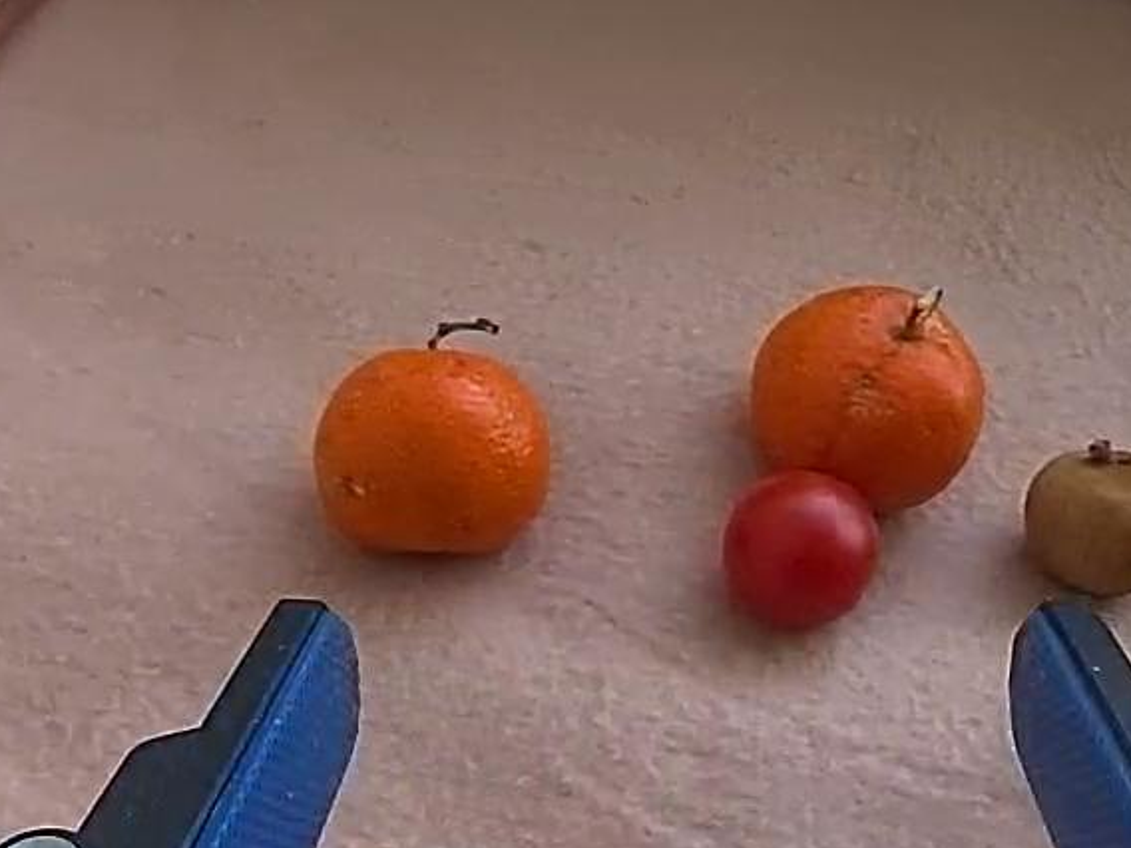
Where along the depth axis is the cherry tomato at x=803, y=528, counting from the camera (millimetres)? Approx. 190 mm.
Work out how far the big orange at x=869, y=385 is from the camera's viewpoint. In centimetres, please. Approx. 20.2 cm.
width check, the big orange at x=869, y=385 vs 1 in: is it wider Yes.
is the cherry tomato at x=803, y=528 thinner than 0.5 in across No.
